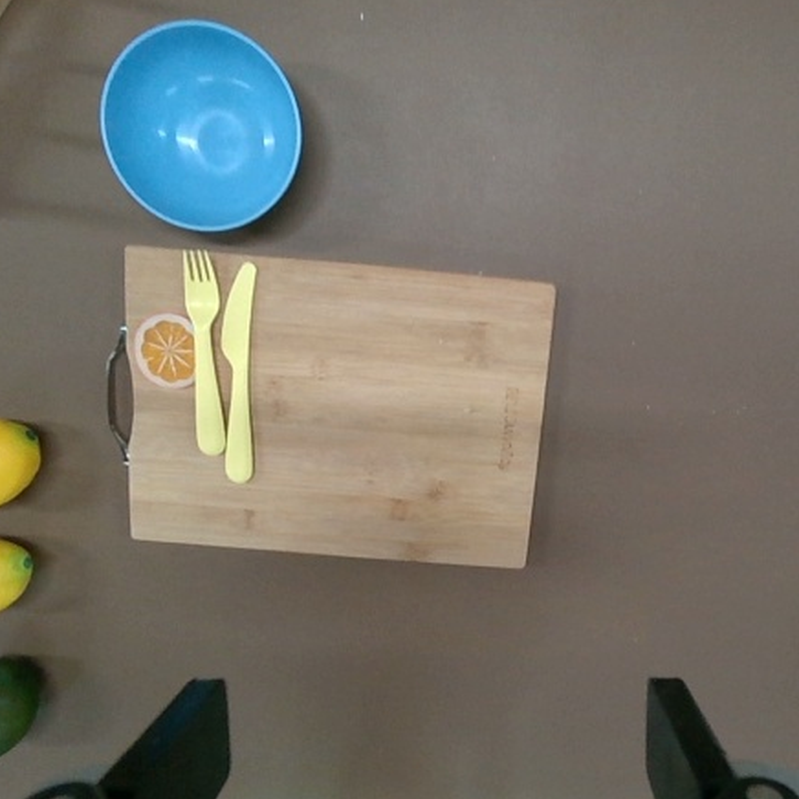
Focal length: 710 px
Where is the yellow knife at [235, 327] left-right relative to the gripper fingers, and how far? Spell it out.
left: seven inches
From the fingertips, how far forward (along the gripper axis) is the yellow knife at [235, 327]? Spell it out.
fifteen inches
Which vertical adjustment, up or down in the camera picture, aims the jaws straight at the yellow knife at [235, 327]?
up
